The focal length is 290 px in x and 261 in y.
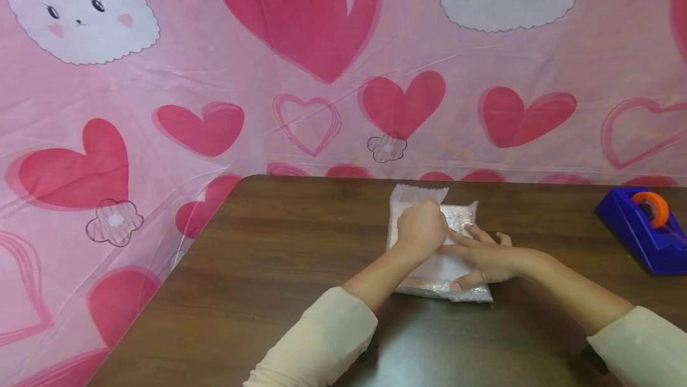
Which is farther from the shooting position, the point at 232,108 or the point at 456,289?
the point at 232,108

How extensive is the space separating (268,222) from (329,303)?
0.332 m

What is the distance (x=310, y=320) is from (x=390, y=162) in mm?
418

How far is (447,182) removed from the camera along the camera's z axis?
0.666 meters

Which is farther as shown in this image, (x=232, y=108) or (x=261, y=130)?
(x=261, y=130)

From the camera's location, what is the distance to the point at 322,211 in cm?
63.5

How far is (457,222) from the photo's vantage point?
20.81 inches

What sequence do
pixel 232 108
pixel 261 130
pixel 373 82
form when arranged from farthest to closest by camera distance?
pixel 261 130, pixel 232 108, pixel 373 82

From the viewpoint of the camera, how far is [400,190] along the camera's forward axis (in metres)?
0.564

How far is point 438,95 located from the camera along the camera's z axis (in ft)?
1.676

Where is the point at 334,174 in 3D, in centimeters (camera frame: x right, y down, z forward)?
(-2.1, -5.3, 70.4)

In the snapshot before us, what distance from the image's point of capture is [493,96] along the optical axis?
48.9 centimetres

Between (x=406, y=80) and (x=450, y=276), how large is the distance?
36.7cm

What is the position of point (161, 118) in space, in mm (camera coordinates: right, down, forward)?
(-332, -154, 549)

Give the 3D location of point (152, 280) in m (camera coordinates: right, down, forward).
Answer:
(-0.352, 0.177, 0.576)

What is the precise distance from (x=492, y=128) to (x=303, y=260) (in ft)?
1.451

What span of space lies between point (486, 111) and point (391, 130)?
7.01 inches

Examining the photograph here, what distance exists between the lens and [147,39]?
0.471 meters

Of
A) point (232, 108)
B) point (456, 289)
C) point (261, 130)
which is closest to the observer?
point (456, 289)

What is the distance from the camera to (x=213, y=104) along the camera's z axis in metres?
0.563

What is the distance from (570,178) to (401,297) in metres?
0.457

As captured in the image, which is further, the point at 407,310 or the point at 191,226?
the point at 191,226

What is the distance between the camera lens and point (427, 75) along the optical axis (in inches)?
19.15
